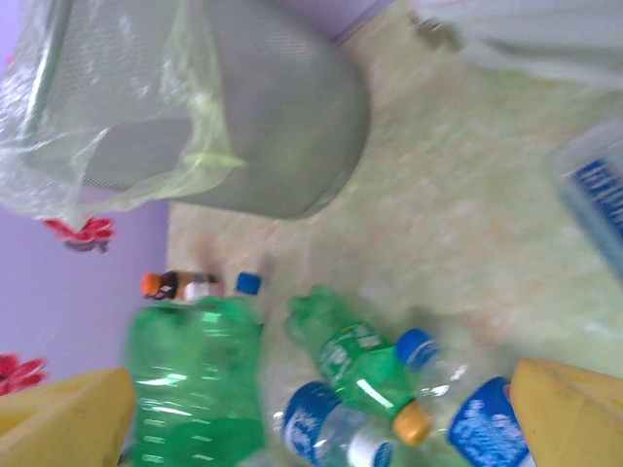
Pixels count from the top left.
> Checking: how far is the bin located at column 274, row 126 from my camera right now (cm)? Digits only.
32.0
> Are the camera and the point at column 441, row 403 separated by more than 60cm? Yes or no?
no
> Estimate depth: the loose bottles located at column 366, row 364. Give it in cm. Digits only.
29.2
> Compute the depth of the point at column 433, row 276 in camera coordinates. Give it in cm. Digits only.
32.1
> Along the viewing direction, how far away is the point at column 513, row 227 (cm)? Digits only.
28.1
